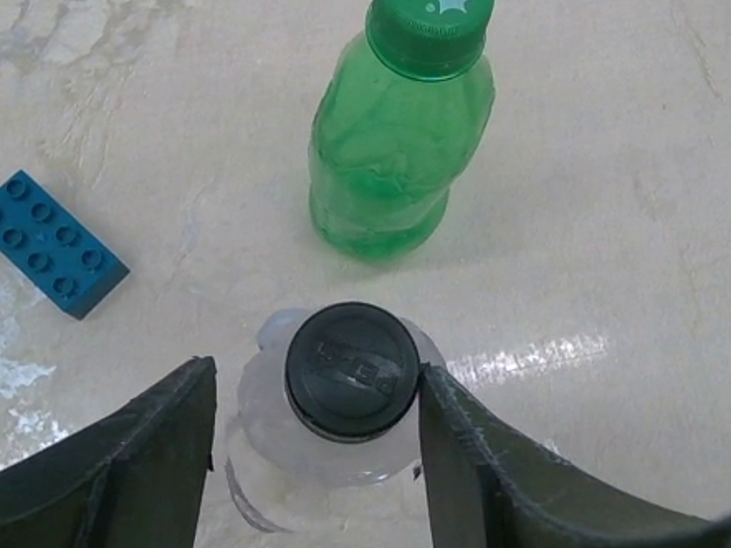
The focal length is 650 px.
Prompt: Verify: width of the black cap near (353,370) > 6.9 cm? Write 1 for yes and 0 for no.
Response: 0

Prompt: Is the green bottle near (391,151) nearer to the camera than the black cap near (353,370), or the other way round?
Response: the black cap

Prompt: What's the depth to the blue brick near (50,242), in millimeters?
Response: 278 mm

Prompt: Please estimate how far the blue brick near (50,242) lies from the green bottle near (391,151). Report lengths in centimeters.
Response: 16.7 cm

